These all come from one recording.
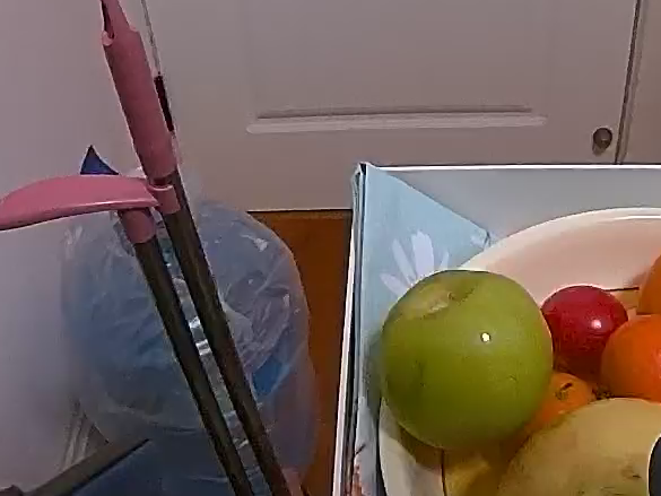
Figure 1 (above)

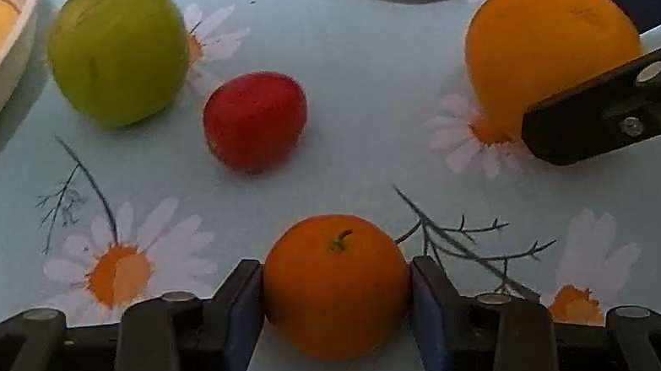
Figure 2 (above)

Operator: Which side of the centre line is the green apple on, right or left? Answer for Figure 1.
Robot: right
